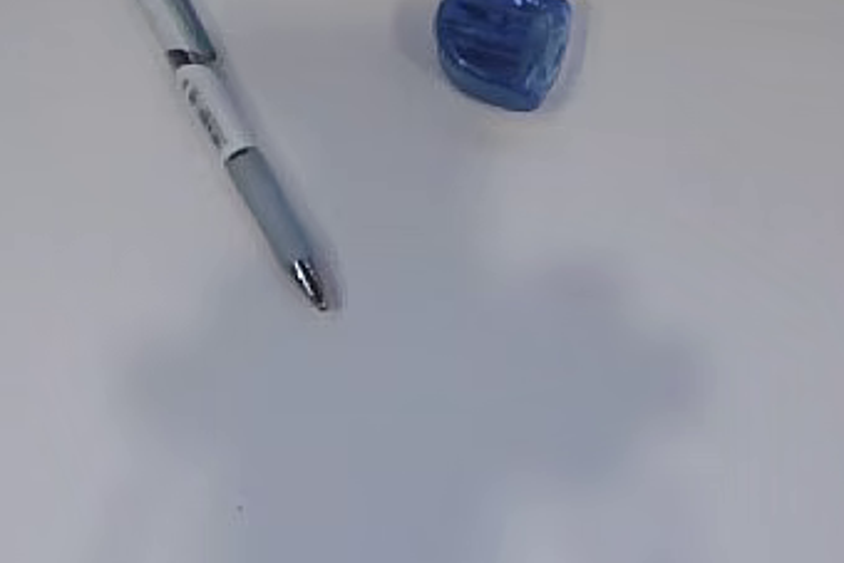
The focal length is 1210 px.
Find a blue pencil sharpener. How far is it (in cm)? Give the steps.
Location: (502, 26)
Endpoints: (434, 19), (563, 58)
Size in the image = √((563 − 434)² + (58 − 19)²) = 135 px
True size ≈ 4.1 cm
Depth = focal length × true size / size in the image = 1210 × 4.1 / 135 = 36.7 cm
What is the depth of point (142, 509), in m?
0.374
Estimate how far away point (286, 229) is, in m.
0.376
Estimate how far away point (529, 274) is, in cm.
38.3
